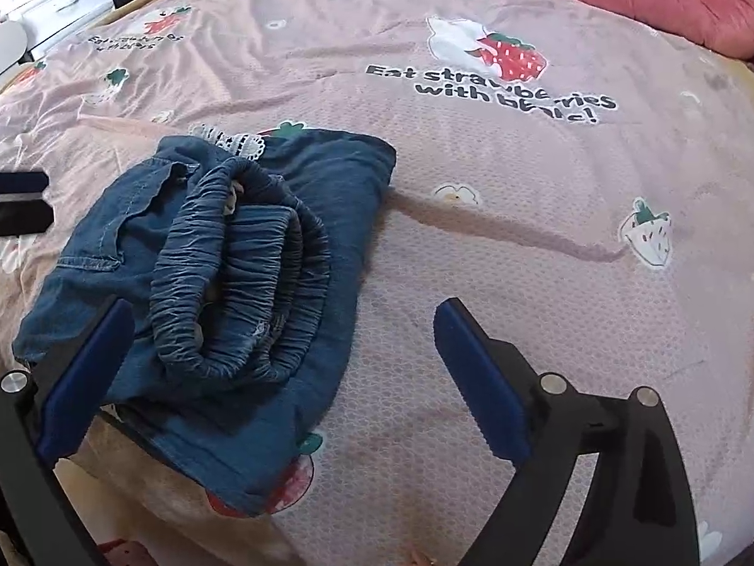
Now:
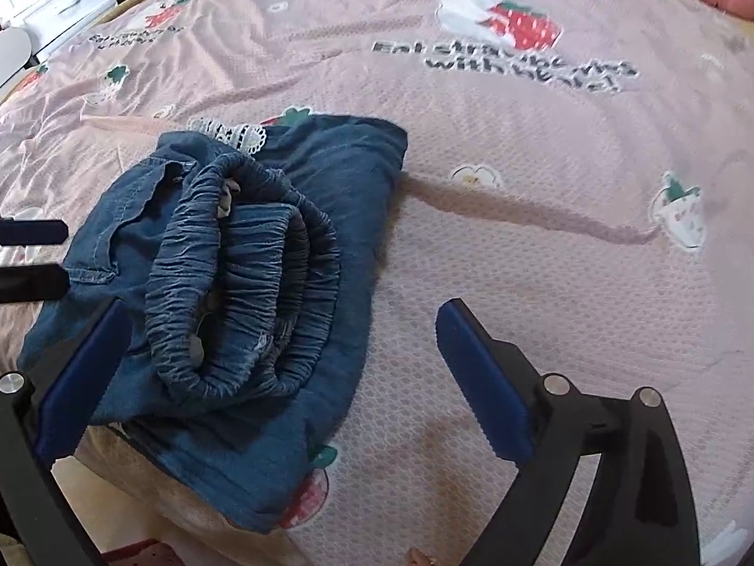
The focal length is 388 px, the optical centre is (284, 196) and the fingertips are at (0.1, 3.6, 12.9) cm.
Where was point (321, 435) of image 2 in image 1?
[307, 422]
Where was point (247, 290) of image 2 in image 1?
[247, 282]
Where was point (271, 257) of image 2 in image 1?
[271, 252]
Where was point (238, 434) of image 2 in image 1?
[229, 419]
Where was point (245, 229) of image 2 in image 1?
[247, 227]
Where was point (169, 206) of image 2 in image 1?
[173, 203]
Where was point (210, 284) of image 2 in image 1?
[214, 275]
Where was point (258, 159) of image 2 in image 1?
[260, 165]
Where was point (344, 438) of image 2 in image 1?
[329, 425]
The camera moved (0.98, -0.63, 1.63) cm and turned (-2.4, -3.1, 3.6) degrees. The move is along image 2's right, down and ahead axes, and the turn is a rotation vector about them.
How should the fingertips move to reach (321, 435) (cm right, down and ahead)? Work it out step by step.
Match in image 1: (307, 422)
Lens distortion: too large to triangulate
Depth: about 14.1 cm
Right of the camera: about 1.6 cm
Down from the camera: about 10.1 cm
Offset = (right, down, depth) - fingertips = (1.6, 10.1, 14.1) - (0.1, 3.6, 12.9) = (1.5, 6.5, 1.2) cm
Is that point where the fingertips would close? no
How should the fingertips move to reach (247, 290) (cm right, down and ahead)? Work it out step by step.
Match in image 1: (247, 282)
Lens distortion: small
Corrected for the turn = (247, 282) rotated by (2.4, 3.1, -3.6) degrees = (273, 266)
Shift in x = 273 - 247 = 26 px
Pixels from centre = 273 - 284 = -11 px
Depth = (focal length * move right - pixels from centre * move ahead) / shift = (388 * 0.98 - (-11) * 1.63) / 26 = (380.24 - (-17.93)) / 26 = 398.17 / 26 = 15.3 cm
Right of the camera = (x - centre x) * depth / focal length = (247 - 284) * 15.3 / 388 = -1.5 cm
Down from the camera = (y - centre y) * depth / focal length = (290 - 196) * 15.3 / 388 = 3.7 cm
Offset = (right, down, depth) - fingertips = (-1.5, 3.7, 15.3) - (0.1, 3.6, 12.9) = (-1.6, 0.1, 2.4) cm
Is that point where the fingertips would close? no
